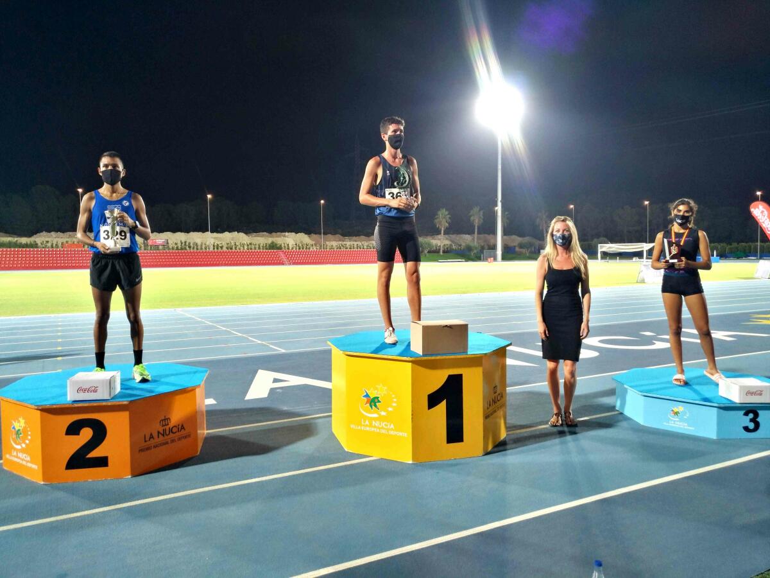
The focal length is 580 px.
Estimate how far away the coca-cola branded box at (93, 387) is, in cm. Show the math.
Opposite edges: (66, 386), (120, 384)
Physical span ~ 38.0 cm
Span in pixels = sqrt((120 - 66)**2 + (386 - 384)**2) = 54 px
Distance = focal length * physical span / span in pixels = 580 * 38.0 / 54 = 408.1 cm
